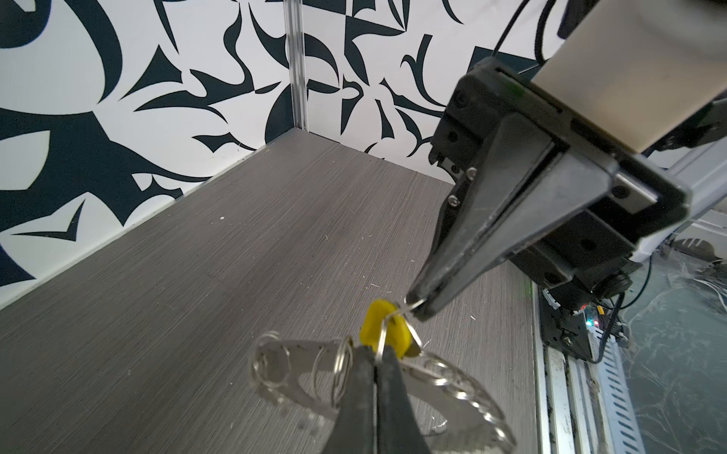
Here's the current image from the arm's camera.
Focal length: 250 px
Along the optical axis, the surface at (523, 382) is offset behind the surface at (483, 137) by 24.5 cm.
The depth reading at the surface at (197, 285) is 40.3 cm.
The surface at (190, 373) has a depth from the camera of 32.1 cm.
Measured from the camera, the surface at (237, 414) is 30.0 cm away.
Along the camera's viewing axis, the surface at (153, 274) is 40.7 cm out.
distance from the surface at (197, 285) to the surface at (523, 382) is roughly 51.2 cm
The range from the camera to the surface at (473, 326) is 41.5 cm.
